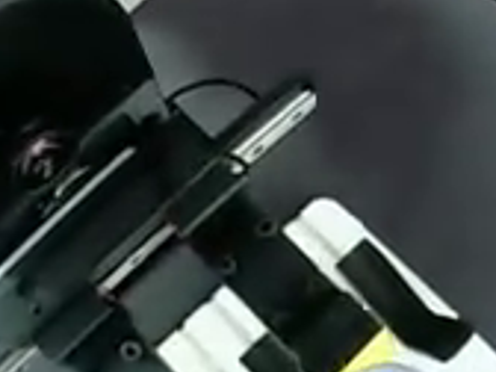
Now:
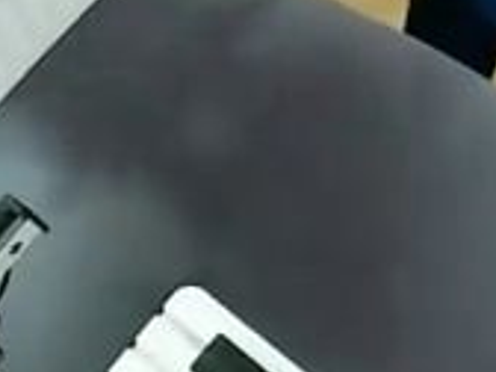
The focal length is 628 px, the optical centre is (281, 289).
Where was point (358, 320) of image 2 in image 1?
[471, 246]
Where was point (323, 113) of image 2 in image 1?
[445, 68]
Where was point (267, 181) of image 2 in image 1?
[396, 118]
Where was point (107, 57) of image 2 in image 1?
out of view
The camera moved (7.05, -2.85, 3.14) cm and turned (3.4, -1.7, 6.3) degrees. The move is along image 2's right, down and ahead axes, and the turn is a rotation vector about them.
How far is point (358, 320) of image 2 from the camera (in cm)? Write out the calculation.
Same point in image 1: (471, 246)
Lens distortion: too large to triangulate
Depth ≈ 27.7 cm
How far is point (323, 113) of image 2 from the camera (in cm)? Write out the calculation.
Same point in image 1: (445, 68)
Lens distortion: too large to triangulate
Depth ≈ 31.2 cm
